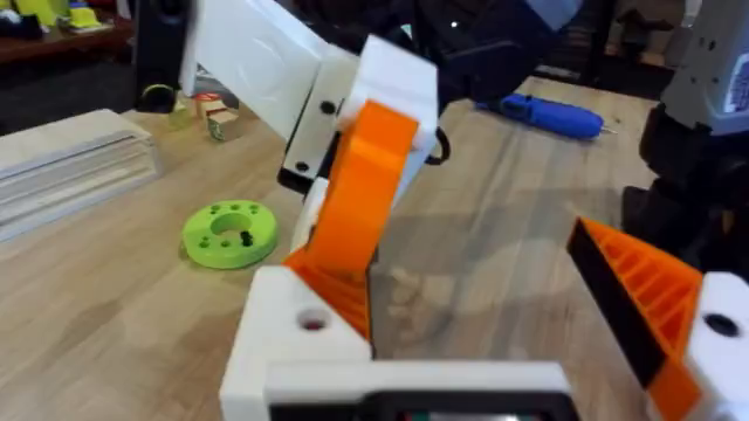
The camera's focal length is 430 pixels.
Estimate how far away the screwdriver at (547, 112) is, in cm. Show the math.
Actual size ≈ 4.4 cm
Opposite edges: (543, 129), (550, 101)
Size in the image = sqrt((550 - 543)^2 + (129 - 101)^2) = 29 px
Distance from the camera = focal length * actual size / size in the image = 430 * 4.4 / 29 = 65.2 cm
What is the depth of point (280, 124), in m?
0.243
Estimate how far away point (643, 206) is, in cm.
49.0
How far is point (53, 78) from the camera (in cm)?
288.3
